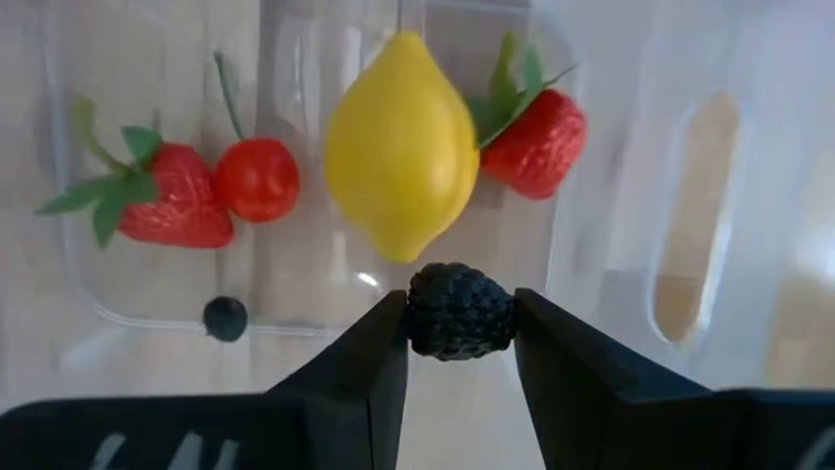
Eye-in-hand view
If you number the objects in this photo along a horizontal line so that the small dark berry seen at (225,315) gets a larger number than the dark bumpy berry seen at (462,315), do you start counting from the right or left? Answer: Right.
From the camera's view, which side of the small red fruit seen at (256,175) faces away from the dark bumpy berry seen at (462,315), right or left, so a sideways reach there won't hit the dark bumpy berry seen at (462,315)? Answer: Left.
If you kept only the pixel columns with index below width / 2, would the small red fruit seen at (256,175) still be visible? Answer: Yes.
